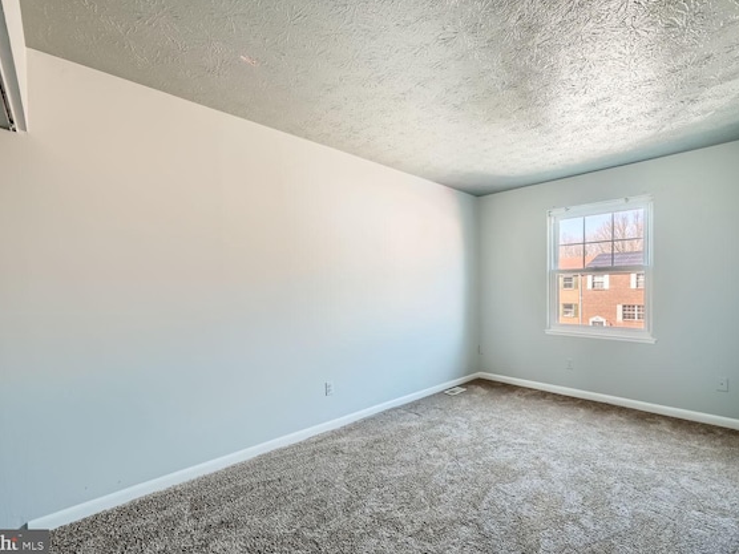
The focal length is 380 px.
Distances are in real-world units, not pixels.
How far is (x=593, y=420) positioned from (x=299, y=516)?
276cm

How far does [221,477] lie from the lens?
2.49m

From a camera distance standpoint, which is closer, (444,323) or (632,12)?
(632,12)

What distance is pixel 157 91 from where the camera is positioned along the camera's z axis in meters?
2.40

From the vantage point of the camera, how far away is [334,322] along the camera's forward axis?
337 centimetres

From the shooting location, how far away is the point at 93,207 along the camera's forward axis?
219 cm

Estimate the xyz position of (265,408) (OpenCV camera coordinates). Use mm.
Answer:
(-783, 995, 2880)

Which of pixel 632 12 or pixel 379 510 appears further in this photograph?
pixel 379 510

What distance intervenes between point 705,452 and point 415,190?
11.0 ft

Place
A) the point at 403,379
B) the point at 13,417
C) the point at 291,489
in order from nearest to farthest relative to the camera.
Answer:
the point at 13,417 → the point at 291,489 → the point at 403,379

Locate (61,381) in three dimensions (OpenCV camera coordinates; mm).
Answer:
(-1643, 563, 2081)

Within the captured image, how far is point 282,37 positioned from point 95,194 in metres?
1.37

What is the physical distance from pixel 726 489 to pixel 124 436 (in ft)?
11.9

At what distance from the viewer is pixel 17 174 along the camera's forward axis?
6.47 feet

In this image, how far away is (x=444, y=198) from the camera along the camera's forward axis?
458 cm

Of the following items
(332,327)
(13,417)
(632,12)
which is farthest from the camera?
(332,327)

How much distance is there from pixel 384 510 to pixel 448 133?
2.69 meters

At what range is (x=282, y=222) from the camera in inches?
119

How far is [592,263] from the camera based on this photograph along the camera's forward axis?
13.4ft

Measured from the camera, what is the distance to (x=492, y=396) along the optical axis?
4157 mm

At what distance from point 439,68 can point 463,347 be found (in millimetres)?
3502

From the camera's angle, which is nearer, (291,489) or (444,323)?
(291,489)

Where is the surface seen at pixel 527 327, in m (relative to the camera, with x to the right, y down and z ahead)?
(1.93, 0.62, 4.54)
